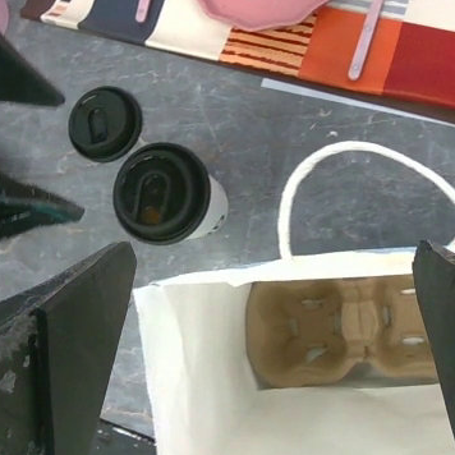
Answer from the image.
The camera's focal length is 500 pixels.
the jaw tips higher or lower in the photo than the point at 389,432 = higher
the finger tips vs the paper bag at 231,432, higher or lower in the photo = higher
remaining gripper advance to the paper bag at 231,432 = 0.017 m
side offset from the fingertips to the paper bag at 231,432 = left by 0.032 m
